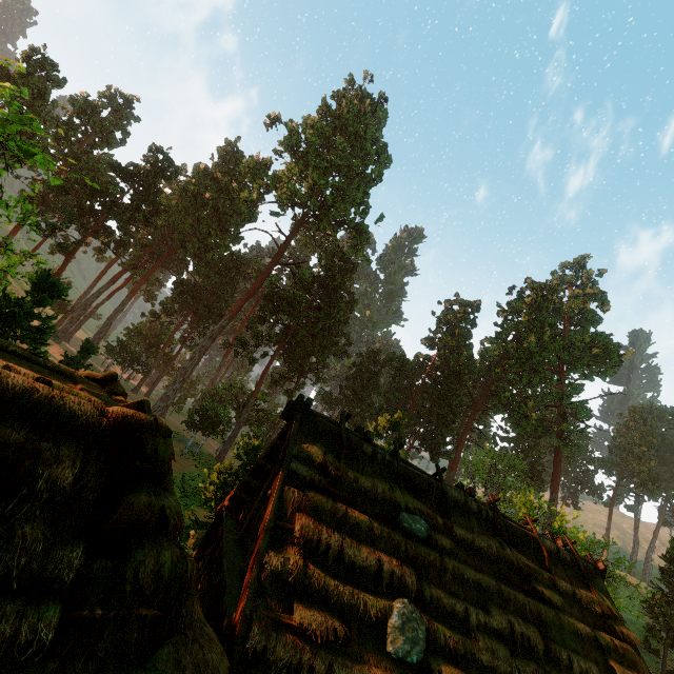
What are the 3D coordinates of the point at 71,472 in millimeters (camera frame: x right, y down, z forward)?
(-2842, 1446, 3602)

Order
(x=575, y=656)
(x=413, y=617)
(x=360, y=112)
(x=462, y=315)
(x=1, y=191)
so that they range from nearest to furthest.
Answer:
(x=413, y=617)
(x=575, y=656)
(x=1, y=191)
(x=360, y=112)
(x=462, y=315)

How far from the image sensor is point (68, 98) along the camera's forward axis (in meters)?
38.9

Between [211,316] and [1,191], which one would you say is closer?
[1,191]

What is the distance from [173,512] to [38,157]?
13862 millimetres

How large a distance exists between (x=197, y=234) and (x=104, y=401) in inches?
1827

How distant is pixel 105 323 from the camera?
40.9 metres

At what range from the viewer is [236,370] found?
66.9 m

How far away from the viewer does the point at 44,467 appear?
3.42m

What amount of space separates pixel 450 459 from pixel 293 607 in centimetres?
5082

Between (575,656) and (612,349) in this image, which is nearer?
(575,656)

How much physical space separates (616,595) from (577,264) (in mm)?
52453

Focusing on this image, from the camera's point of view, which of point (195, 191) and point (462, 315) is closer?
point (195, 191)

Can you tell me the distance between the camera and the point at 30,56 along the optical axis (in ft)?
110

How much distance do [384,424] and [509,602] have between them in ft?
57.6

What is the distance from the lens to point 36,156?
11.6m

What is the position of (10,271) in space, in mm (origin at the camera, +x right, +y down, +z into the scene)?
(-19270, -3879, 19859)

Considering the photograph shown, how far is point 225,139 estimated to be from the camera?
49375 millimetres

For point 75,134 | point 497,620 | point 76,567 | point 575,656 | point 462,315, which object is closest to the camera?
point 76,567

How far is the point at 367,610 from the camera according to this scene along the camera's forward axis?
643cm

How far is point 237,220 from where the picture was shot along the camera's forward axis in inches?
1815

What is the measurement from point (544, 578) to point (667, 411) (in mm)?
88825

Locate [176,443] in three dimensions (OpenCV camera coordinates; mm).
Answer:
(-15533, 10338, 32594)
